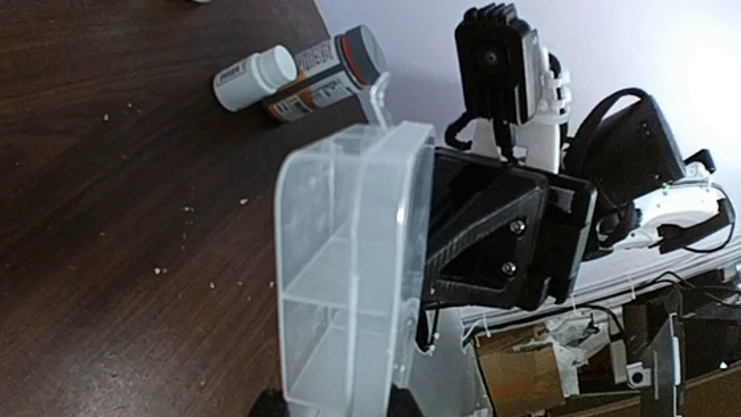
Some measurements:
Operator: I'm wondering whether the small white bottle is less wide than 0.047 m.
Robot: Yes
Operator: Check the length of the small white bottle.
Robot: Roughly 0.064 m
